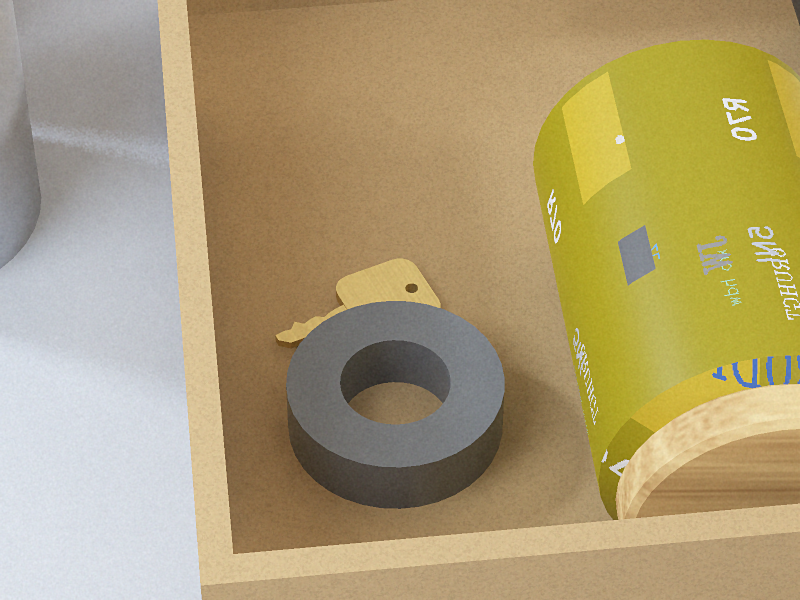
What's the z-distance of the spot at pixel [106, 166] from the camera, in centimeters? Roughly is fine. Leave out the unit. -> 84
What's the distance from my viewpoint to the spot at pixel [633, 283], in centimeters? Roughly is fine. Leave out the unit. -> 70
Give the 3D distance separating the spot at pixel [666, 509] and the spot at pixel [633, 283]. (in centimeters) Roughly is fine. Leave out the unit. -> 6
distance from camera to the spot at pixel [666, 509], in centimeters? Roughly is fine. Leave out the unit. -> 68
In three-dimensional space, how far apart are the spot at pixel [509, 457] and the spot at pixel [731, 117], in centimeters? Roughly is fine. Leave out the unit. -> 12
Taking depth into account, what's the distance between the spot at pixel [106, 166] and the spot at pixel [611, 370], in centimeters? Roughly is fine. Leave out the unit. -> 22
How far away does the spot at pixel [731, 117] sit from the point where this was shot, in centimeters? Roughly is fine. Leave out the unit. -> 73
